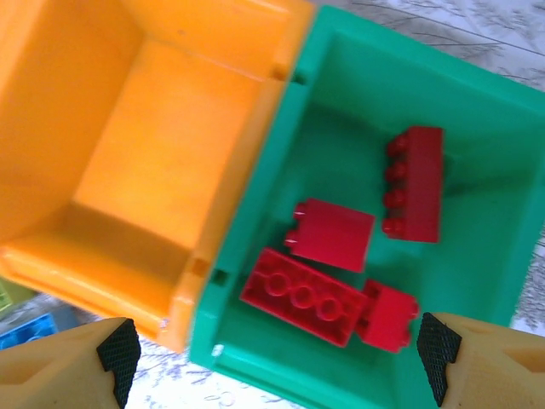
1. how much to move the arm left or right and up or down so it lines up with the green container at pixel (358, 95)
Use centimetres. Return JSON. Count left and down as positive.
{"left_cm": -4.6, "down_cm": -4.9}
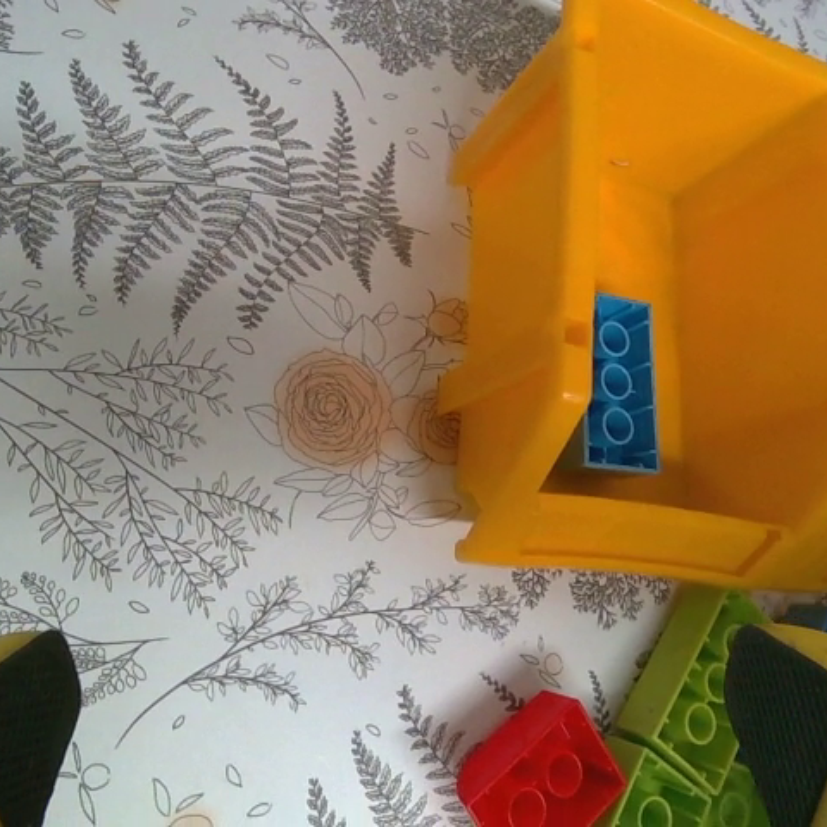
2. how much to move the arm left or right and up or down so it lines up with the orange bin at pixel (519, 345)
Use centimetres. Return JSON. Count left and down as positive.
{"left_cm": -3.4, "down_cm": -0.9}
